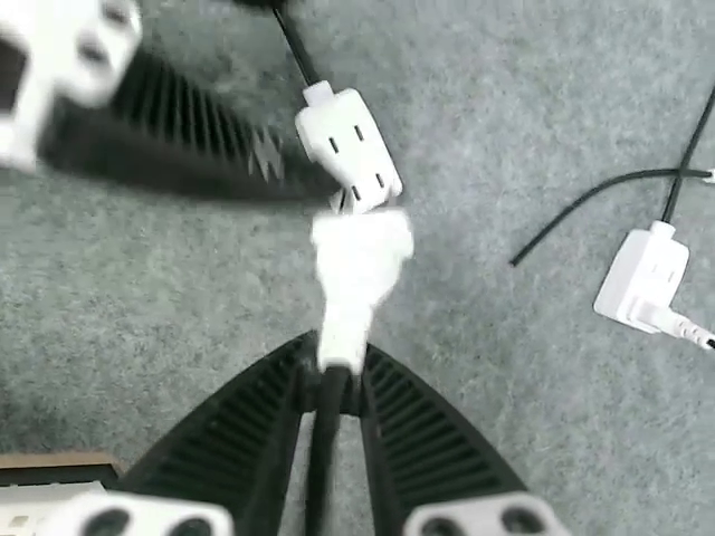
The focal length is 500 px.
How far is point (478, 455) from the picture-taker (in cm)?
8.8

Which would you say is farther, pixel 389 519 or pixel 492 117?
pixel 492 117

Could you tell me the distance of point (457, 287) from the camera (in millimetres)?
242

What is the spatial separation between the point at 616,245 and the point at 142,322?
0.229 m

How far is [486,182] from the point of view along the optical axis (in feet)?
0.781

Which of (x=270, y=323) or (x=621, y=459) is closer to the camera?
(x=270, y=323)

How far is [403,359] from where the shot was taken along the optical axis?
9.49 inches

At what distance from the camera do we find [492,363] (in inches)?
9.91

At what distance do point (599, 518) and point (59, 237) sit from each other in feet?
0.993

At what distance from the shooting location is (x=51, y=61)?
83mm

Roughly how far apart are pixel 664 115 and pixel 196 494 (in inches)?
10.76

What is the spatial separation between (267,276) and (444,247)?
8.3 centimetres

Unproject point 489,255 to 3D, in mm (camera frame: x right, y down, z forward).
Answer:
(59, -6, 244)

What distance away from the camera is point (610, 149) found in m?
0.250

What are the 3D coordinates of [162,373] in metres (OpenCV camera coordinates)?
(-0.088, 0.045, 0.217)

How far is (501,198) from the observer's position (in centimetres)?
24.1

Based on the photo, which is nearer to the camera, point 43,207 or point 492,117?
point 43,207

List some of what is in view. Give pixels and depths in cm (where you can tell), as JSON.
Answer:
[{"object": "white two-prong plug", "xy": [359, 262]}, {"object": "white outlet socket", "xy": [349, 150], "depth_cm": 20.2}]
